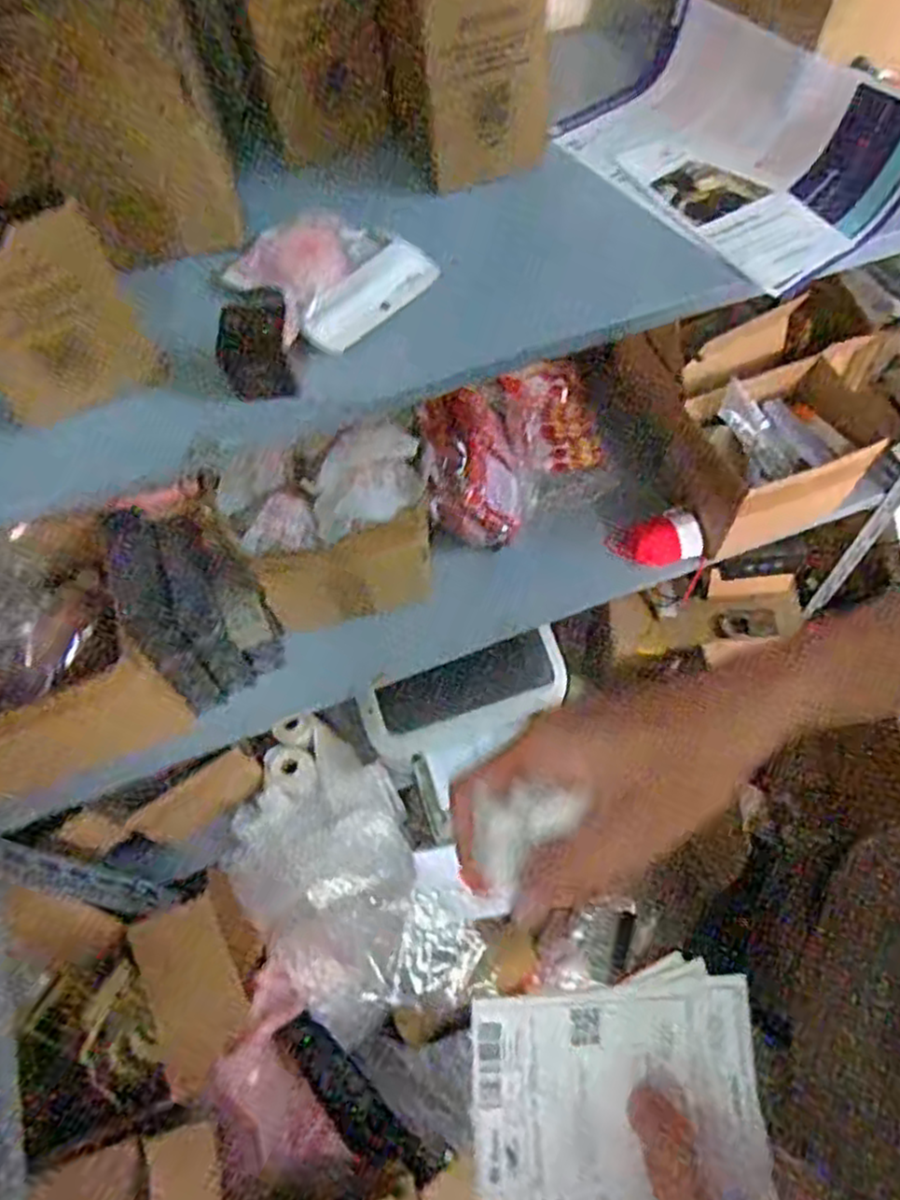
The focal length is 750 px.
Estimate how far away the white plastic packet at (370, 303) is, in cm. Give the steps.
Opposite edges: (308, 344), (424, 253)
True size: about 11.8 cm
Size in the image = sqrt((424 - 308)^2 + (344 - 253)^2) = 147 px
Depth = focal length * true size / size in the image = 750 * 11.8 / 147 = 60.2 cm
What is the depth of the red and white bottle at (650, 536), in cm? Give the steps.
Opposite edges: (611, 550), (701, 531)
True size: about 13.2 cm
Size in the image = sqrt((701 - 611)^2 + (550 - 531)^2) = 92 px
Depth = focal length * true size / size in the image = 750 * 13.2 / 92 = 107.6 cm
